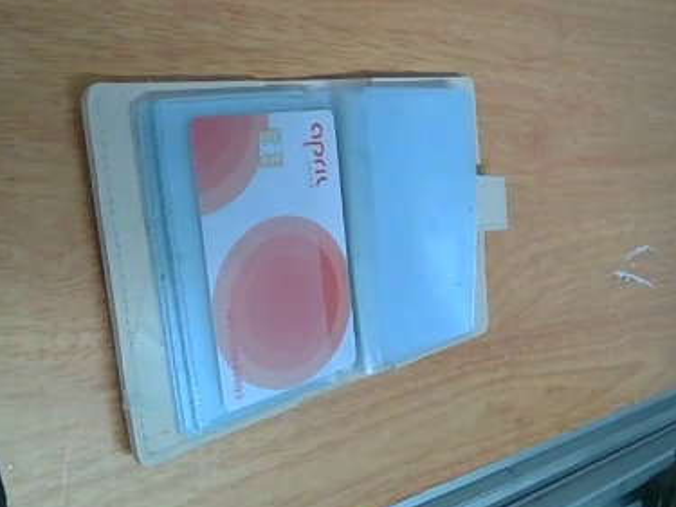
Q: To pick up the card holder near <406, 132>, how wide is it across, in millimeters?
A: 100
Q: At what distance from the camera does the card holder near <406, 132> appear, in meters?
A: 0.241
